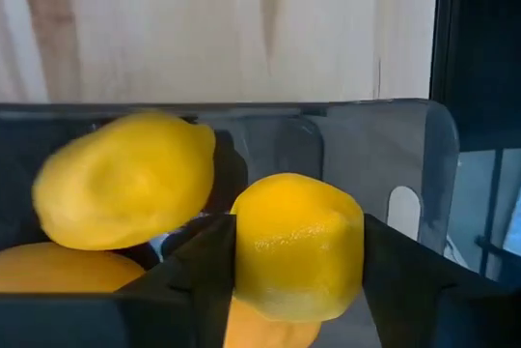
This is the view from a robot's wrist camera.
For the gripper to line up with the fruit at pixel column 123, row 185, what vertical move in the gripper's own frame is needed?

Shift 0.016 metres up to line up.

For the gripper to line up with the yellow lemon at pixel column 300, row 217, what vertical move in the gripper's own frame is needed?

Shift 0.012 metres up to line up.

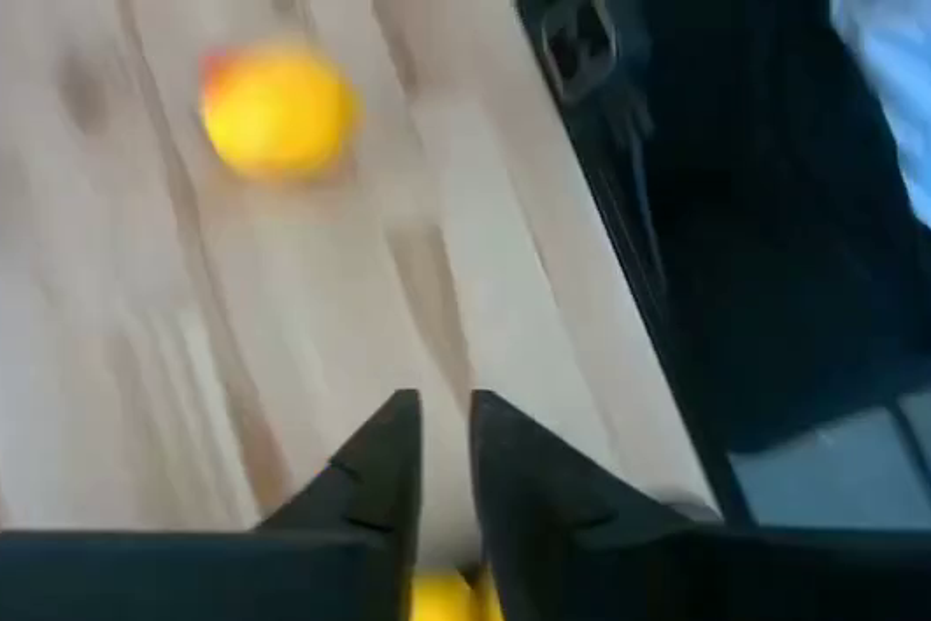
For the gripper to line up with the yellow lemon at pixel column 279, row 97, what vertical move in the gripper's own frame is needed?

Shift 0.062 metres up to line up.

